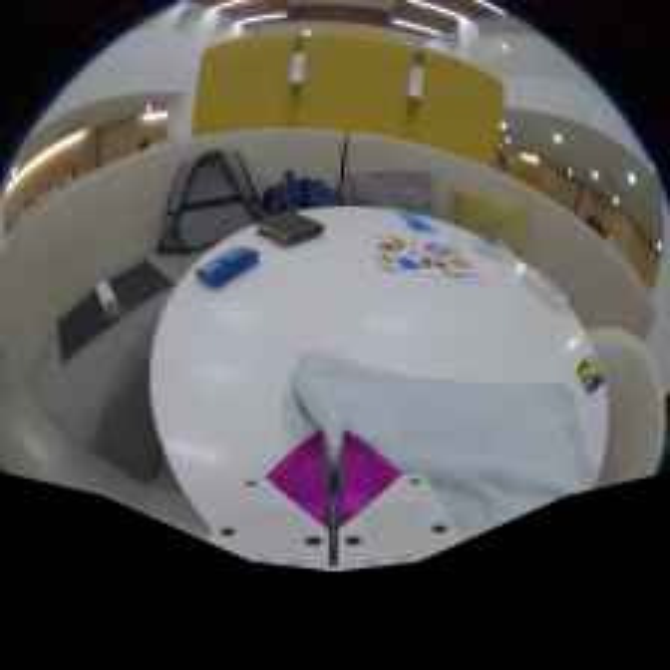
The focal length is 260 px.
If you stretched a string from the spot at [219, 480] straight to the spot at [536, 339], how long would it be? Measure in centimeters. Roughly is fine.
About 47 centimetres, straight-line.

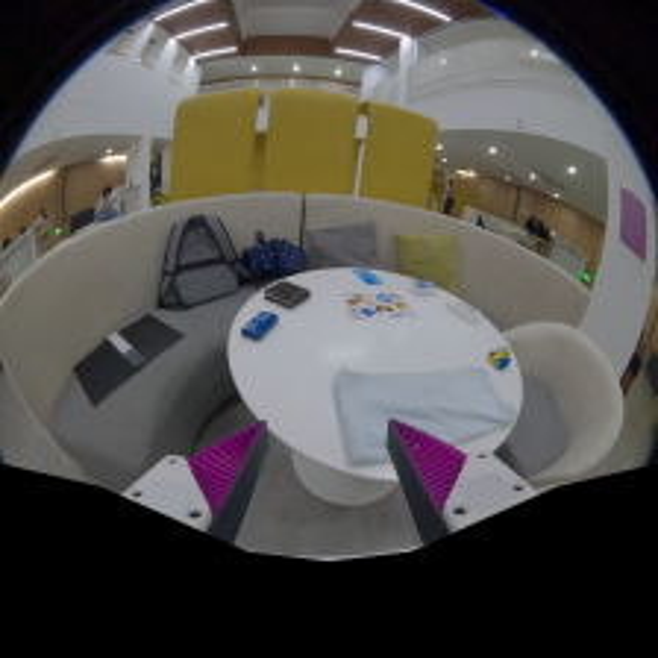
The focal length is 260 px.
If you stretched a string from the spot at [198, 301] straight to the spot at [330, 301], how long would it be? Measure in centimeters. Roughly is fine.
About 71 centimetres, straight-line.

